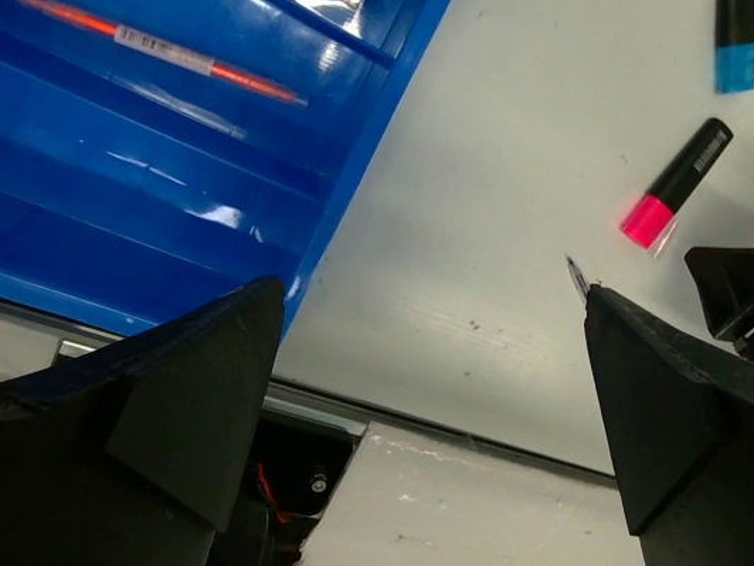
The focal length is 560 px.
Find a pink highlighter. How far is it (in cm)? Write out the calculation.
Location: (666, 196)
Edges: (632, 240), (721, 122)
Size in the image = √((721 − 632)² + (240 − 122)²) = 148 px
Actual size ≈ 10.5 cm
Depth = focal length × actual size ÷ size in the image = 560 × 10.5 ÷ 148 = 39.7 cm
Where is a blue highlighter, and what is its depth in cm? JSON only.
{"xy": [734, 6], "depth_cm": 36.7}
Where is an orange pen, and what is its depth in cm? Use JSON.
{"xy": [124, 34], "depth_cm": 28.8}
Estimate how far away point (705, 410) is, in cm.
7.7
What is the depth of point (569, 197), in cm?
39.4
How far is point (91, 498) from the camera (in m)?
0.07
